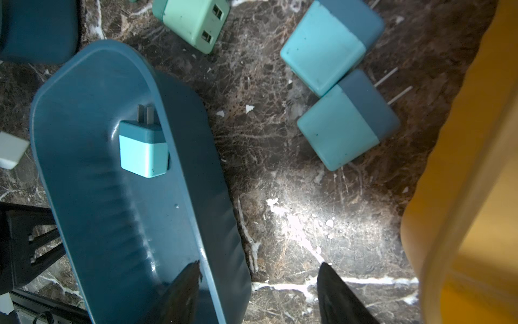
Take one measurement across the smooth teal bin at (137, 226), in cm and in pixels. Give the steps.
Physical size ≈ 15.8 cm
Opposite edges: (54, 214), (220, 167)
Size in pixels = √((220 − 54)² + (214 − 167)²) = 173 px
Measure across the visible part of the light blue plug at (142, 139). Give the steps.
Physical size ≈ 6.5 cm
Opposite edges: (140, 105), (146, 177)
Size in pixels = √((146 − 140)² + (177 − 105)²) = 72 px
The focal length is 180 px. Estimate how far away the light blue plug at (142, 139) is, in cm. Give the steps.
Depth = focal length × physical size / size in pixels = 180 × 6.5 / 72 = 16.2 cm
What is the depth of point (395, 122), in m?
0.101
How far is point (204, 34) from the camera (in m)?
0.143
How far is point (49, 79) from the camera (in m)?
0.138
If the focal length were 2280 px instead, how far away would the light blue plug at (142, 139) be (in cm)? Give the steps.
Depth = focal length × physical size / size in pixels = 2280 × 6.5 / 72 = 205.8 cm
